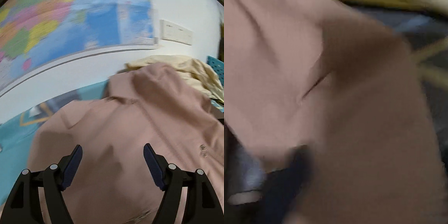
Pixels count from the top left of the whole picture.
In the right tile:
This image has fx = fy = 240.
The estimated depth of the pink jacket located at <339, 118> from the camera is 11 cm.
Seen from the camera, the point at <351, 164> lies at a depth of 10 cm.
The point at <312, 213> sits 9 cm from the camera.
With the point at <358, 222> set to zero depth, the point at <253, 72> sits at 5 cm.
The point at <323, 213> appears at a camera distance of 9 cm.
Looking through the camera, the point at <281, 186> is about 8 cm away.
